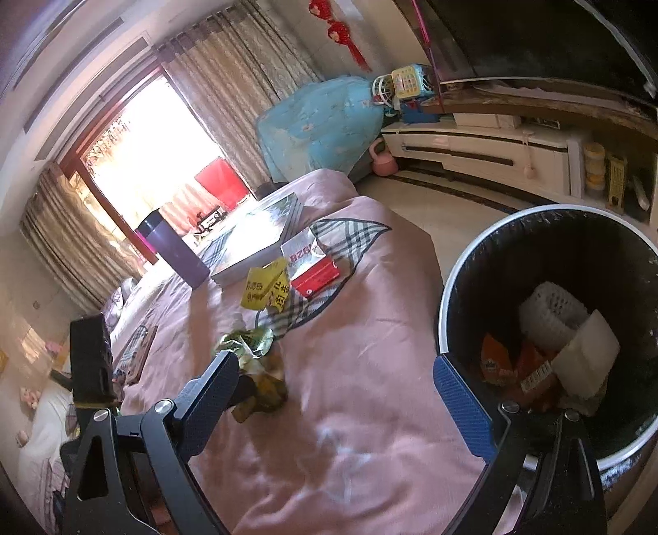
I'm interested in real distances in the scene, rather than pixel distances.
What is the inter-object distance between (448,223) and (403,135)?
24.96 inches

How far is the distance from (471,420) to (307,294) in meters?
0.222

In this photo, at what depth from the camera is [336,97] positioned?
4.470 feet

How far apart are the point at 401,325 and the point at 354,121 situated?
1564mm

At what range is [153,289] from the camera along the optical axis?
134.4cm

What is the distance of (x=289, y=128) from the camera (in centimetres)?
156.5

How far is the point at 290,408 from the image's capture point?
18.9 cm

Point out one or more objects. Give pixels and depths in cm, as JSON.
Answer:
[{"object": "bin", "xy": [461, 264], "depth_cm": 17.2}]

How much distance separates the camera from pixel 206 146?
2681 mm

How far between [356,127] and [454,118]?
2.257 ft

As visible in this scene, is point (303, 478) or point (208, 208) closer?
point (303, 478)

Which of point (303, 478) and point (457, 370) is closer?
point (457, 370)

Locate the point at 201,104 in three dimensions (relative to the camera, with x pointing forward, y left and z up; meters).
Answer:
(1.626, 1.193, 1.605)

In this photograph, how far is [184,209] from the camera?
316.1 centimetres

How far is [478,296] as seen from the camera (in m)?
0.178

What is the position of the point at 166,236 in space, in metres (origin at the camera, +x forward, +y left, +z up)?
(0.445, 0.355, 0.097)

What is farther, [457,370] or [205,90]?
[205,90]

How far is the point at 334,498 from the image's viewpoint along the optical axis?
0.119 m
